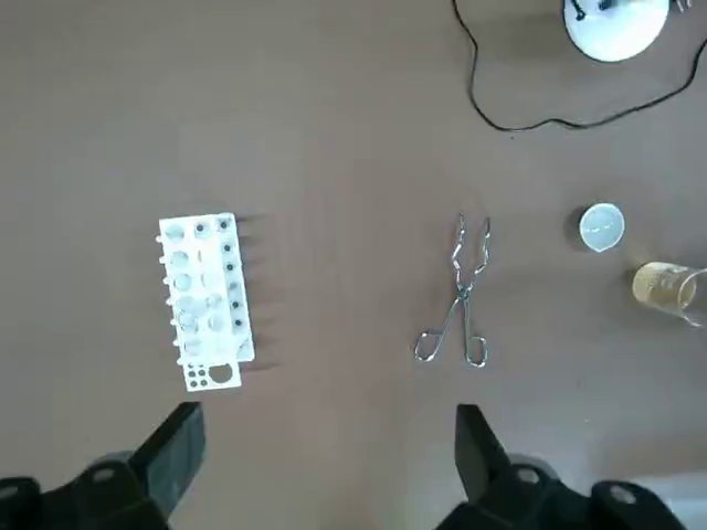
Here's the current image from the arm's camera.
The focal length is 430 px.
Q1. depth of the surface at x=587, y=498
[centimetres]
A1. 9.7 cm

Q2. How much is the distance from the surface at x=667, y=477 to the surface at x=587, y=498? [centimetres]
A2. 82.1 cm

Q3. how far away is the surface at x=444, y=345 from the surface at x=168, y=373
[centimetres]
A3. 42.0 cm

